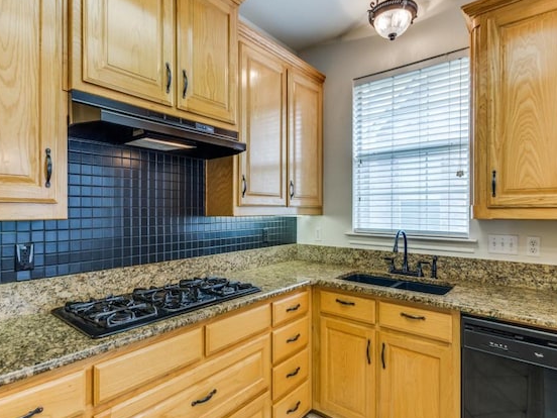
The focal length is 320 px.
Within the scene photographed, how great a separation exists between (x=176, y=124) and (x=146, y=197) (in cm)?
54

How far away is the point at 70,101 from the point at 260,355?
58.4 inches

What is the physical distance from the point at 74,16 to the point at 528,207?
7.22 ft

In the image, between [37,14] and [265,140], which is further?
[265,140]

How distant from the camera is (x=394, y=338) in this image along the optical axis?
180cm

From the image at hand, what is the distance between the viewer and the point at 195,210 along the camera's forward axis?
2.16 m

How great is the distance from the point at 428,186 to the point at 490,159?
0.60 meters

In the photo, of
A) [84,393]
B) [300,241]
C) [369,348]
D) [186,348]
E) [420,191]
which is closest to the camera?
[84,393]

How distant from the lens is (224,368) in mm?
1569

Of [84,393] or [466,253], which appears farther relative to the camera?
[466,253]

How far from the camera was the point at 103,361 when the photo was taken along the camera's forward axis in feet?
3.79

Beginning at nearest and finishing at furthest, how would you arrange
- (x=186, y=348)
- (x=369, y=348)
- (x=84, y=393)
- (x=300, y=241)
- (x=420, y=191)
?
(x=84, y=393), (x=186, y=348), (x=369, y=348), (x=420, y=191), (x=300, y=241)

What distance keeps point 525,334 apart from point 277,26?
2586mm

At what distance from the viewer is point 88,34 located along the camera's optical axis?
1322 millimetres

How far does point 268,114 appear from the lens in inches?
87.9

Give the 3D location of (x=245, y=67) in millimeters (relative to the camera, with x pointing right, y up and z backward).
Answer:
(-205, 899, -2062)

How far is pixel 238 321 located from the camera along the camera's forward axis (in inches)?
64.0

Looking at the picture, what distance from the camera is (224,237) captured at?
2351 millimetres

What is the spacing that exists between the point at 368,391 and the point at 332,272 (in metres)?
0.78

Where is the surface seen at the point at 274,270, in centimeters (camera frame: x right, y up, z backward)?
(-2, -46, -244)

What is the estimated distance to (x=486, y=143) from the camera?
1694 millimetres

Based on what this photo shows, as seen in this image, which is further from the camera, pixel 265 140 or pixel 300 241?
pixel 300 241

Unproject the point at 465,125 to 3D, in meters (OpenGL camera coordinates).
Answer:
(1.25, 0.55, -2.10)
